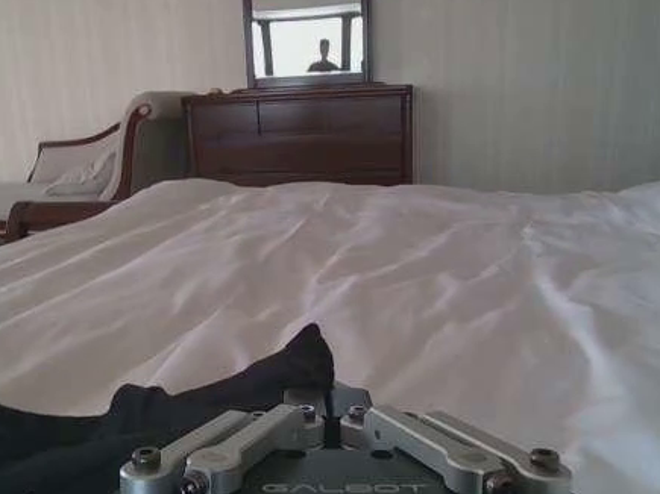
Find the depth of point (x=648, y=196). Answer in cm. I'd say 122cm.
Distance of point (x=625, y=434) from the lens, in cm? 41cm, roughly.
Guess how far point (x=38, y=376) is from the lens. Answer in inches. Point (x=38, y=376) sits about 20in away.
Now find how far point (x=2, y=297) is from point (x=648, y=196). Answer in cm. About 116cm, straight-line.
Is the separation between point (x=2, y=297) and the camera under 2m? yep
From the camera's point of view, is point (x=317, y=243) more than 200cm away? nope
